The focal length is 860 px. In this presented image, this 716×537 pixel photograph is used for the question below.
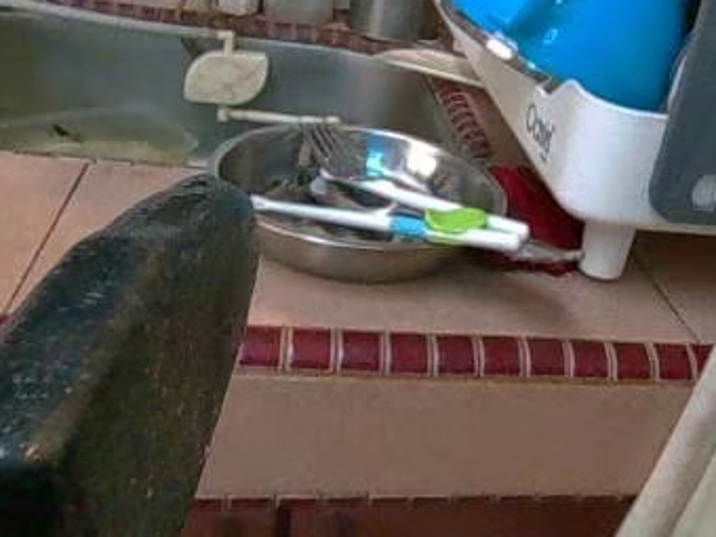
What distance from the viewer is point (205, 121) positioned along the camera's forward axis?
0.762 m

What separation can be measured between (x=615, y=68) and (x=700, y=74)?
0.092 m

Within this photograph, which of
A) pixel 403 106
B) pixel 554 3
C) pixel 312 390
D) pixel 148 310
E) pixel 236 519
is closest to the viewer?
pixel 148 310

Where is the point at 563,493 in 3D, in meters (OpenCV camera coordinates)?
(0.091, 0.099, 0.381)

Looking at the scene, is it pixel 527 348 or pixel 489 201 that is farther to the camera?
pixel 489 201

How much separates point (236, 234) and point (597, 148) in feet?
0.932

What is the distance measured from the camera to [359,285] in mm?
380

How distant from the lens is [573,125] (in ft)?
1.179

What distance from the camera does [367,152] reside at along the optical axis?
1.472 feet

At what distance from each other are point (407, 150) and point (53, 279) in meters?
0.378

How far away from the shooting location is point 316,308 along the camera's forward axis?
14.22 inches

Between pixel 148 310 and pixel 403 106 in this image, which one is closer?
pixel 148 310

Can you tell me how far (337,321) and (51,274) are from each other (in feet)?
0.918

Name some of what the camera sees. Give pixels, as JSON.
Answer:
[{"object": "steel bowl", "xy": [365, 196]}]

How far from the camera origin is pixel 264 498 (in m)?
0.368

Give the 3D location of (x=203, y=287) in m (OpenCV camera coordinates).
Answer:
(-0.015, 0.002, 0.084)

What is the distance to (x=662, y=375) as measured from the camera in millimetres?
356

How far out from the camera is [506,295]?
386 millimetres
